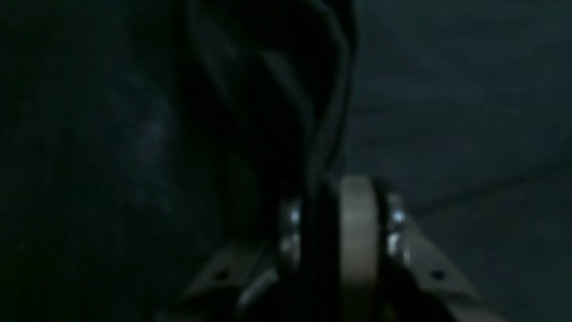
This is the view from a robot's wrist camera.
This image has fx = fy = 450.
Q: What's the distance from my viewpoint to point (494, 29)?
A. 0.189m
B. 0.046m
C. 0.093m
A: A. 0.189m
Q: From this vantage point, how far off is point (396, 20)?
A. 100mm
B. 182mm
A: B. 182mm
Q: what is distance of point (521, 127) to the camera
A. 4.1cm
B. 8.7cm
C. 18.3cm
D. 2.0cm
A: C. 18.3cm
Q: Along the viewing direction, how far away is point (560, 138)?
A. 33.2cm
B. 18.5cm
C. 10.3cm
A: B. 18.5cm
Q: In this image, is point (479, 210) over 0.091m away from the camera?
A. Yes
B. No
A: A. Yes
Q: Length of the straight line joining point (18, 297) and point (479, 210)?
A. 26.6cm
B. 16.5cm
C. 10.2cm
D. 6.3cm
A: B. 16.5cm
